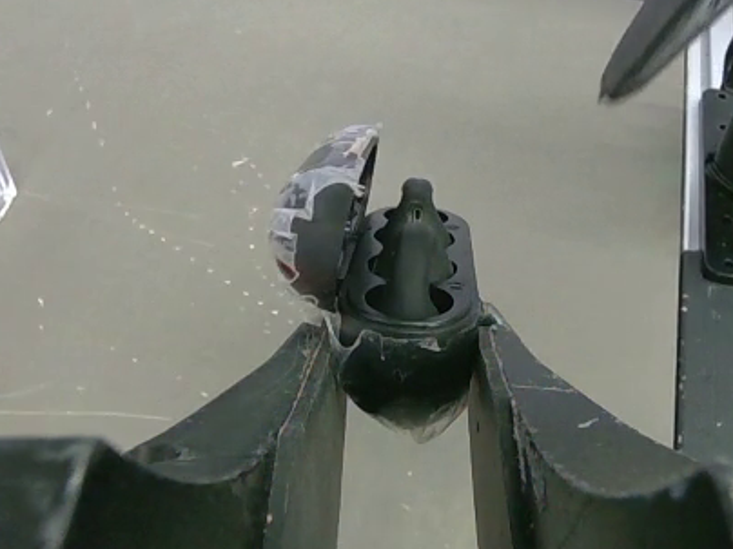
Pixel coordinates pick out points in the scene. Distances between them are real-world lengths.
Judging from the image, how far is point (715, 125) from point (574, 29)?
0.169 meters
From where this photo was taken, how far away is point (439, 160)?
0.513 meters
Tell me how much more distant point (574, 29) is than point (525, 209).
0.138 meters
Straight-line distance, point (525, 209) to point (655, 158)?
0.119 meters
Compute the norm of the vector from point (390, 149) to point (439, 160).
0.037 meters
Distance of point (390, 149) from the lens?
0.521 meters
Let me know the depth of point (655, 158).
0.513 meters
